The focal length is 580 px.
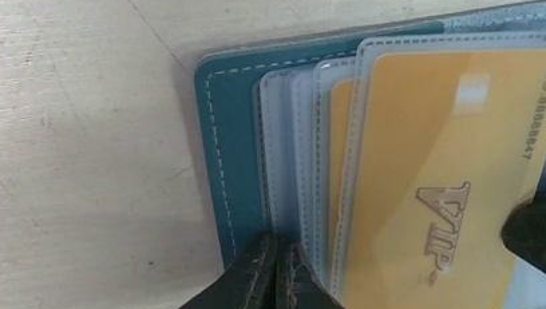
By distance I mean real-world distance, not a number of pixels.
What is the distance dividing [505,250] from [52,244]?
0.120 meters

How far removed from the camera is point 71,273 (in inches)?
5.63

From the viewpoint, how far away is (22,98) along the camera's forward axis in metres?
0.122

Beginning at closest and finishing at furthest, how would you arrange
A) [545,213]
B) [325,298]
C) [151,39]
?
[325,298], [151,39], [545,213]

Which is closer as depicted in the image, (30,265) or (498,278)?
(30,265)

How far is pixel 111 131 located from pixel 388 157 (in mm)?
64

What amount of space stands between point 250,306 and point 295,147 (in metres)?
0.050

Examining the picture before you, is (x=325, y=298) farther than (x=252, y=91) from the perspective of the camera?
No

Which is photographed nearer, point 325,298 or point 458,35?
point 325,298

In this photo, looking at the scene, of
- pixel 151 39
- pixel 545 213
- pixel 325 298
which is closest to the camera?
pixel 325 298

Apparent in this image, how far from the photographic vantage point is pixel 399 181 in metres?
0.142

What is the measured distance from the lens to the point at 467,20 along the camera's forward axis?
0.138 meters

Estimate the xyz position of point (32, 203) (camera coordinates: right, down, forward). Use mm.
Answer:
(-54, 11, 133)

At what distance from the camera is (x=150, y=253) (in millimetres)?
146

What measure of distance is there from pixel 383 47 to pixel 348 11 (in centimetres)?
1.2

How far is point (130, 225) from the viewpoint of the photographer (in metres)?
0.141

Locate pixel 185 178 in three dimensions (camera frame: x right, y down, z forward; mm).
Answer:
(-21, 6, 140)

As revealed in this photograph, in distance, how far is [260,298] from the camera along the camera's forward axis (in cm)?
9.9

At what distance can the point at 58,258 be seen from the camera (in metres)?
0.140

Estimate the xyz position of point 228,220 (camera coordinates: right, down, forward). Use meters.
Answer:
(-0.011, 0.017, 0.145)

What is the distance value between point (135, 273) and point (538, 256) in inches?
4.21

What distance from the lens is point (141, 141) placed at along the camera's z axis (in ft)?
0.435
